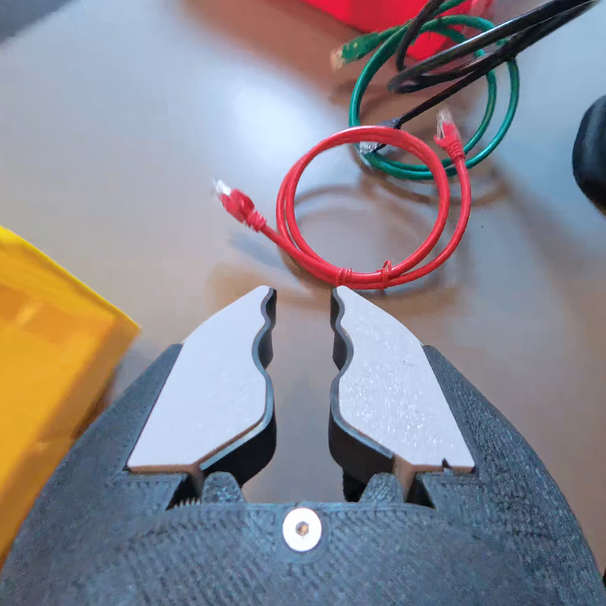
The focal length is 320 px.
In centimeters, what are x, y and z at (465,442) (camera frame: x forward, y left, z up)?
(6.7, -3.4, -3.0)

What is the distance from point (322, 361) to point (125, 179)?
19.3 cm

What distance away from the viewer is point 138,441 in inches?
2.60

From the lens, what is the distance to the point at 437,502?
5.6cm

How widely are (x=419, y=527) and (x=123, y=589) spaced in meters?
0.044

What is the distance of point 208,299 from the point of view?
210mm

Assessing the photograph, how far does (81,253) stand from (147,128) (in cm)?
11.3

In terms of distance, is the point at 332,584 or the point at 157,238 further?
the point at 157,238

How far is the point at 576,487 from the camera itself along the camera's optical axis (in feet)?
0.613

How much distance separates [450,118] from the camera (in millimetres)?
237

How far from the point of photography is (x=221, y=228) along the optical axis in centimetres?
22.8

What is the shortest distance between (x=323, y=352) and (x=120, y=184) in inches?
7.44

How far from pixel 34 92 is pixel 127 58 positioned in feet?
0.251

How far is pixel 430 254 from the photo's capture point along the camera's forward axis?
233mm

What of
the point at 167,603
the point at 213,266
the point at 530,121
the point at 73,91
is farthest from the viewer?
the point at 530,121

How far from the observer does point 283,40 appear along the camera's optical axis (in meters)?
0.295

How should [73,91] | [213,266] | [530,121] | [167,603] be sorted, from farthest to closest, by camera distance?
[530,121] > [73,91] > [213,266] > [167,603]

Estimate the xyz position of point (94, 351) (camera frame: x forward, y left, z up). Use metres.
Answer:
(0.145, 0.095, -0.023)

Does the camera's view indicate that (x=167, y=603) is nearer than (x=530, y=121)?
Yes

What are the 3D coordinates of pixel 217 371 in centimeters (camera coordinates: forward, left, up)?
(8.4, 2.3, -1.9)

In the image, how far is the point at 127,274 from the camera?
211 mm

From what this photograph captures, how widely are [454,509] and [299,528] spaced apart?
2.8 cm

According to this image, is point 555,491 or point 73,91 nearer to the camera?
point 555,491
